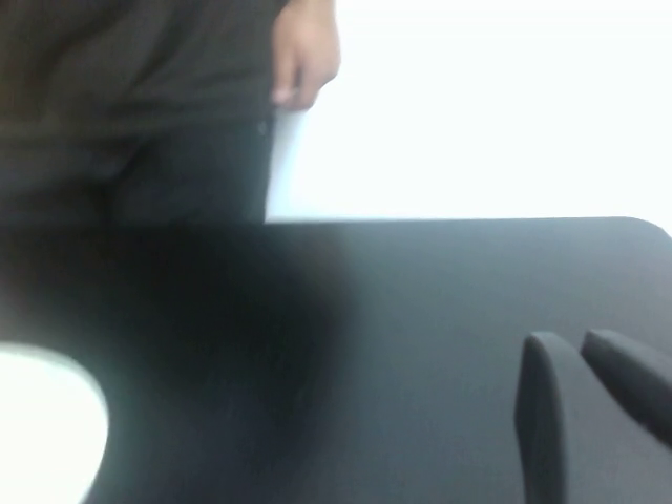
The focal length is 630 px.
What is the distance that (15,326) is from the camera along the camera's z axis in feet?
1.32
